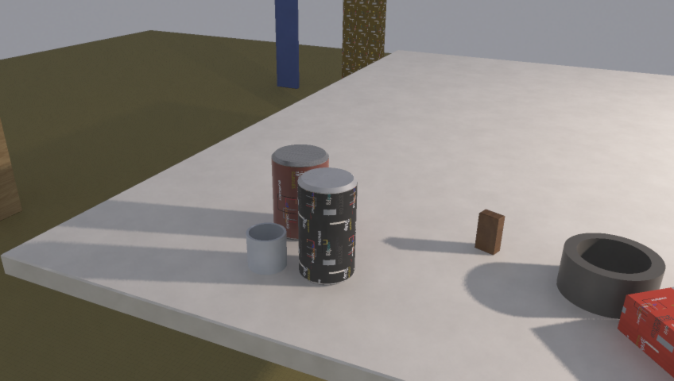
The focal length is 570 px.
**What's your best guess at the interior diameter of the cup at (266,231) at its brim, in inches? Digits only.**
1.6

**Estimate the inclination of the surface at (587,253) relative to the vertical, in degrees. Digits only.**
0

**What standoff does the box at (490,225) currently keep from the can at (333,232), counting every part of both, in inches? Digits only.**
6.5

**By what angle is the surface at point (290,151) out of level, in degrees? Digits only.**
0

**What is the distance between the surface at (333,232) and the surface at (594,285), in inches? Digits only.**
11.0

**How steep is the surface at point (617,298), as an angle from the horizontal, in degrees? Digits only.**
90

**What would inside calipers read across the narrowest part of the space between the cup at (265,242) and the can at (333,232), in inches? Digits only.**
0.7

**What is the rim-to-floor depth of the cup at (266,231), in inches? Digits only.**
1.5

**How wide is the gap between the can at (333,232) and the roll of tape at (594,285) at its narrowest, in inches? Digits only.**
9.2

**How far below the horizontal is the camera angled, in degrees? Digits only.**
24

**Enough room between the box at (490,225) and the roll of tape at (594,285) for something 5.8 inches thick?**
no

